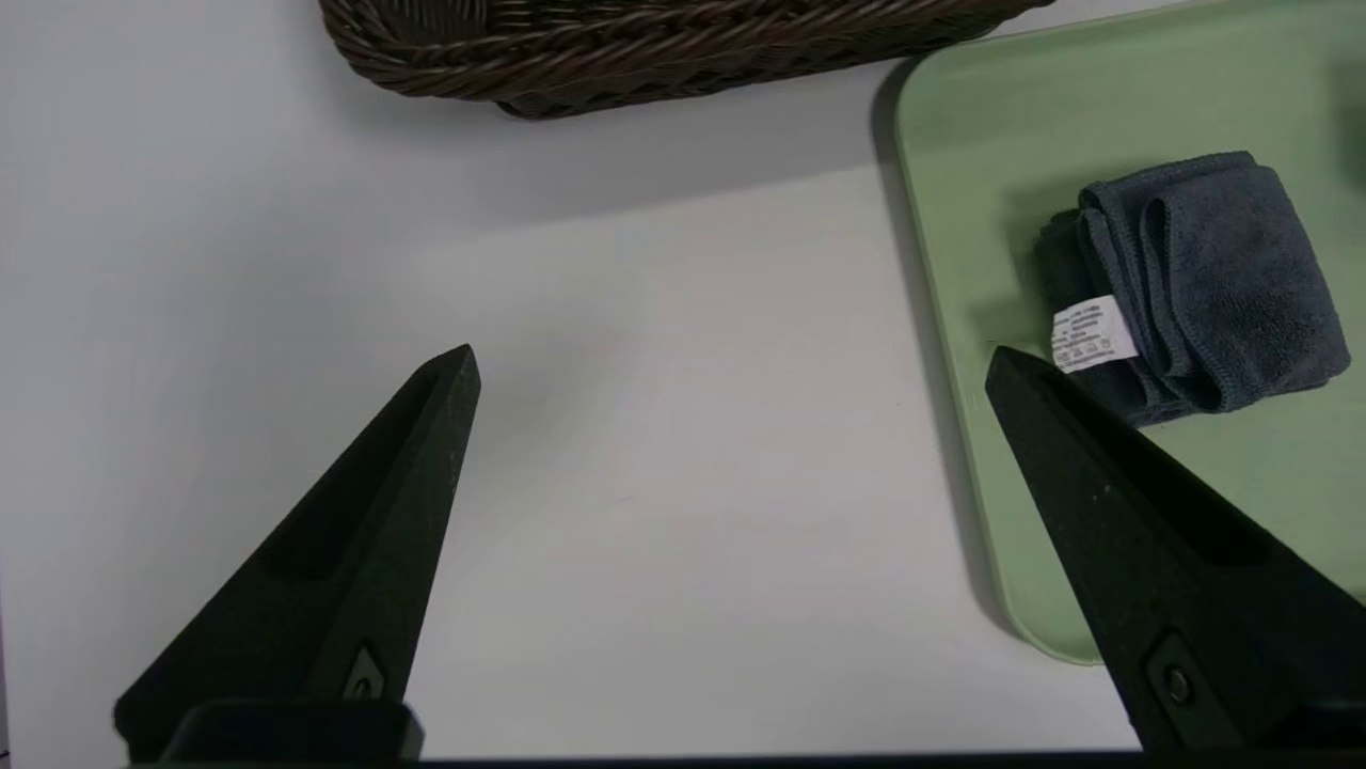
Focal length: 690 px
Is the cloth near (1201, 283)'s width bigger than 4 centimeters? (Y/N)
Y
